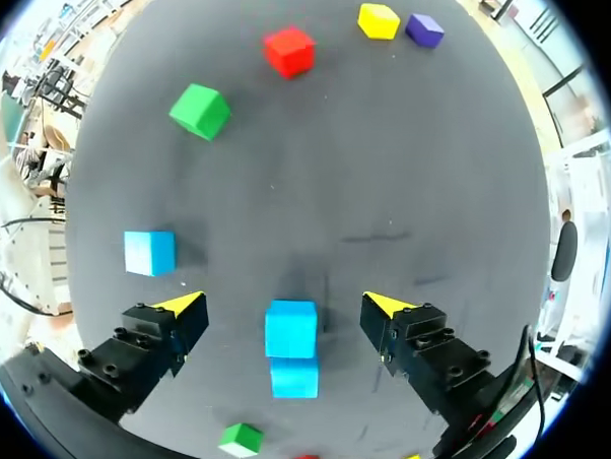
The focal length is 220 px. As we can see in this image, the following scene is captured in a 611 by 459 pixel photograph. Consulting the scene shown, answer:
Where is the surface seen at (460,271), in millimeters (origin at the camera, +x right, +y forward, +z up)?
(132, 145, -37)

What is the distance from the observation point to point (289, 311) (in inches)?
4.82

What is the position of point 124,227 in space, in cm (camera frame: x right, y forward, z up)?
(-16.5, 14.5, -0.1)

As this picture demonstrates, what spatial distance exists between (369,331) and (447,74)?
9.87 inches

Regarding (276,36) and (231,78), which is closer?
(276,36)

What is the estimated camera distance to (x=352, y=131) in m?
0.14

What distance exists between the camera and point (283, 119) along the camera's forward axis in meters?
0.14

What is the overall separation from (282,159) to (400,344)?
0.433ft

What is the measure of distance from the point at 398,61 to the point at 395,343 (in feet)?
0.74

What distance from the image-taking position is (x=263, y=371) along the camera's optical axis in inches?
5.69

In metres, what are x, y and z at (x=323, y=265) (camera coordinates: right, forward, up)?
(0.012, 0.145, -0.025)

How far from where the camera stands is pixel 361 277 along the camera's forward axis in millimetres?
145

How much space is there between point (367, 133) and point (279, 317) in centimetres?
14.0

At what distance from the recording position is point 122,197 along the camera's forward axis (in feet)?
0.48

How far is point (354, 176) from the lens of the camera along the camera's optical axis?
0.14m

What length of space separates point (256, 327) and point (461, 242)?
0.581 feet

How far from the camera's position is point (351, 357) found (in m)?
0.14

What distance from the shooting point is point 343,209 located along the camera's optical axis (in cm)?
14.5

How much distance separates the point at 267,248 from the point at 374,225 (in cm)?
7.6

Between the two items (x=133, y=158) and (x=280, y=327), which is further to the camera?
(x=133, y=158)

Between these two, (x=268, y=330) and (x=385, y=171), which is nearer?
(x=268, y=330)
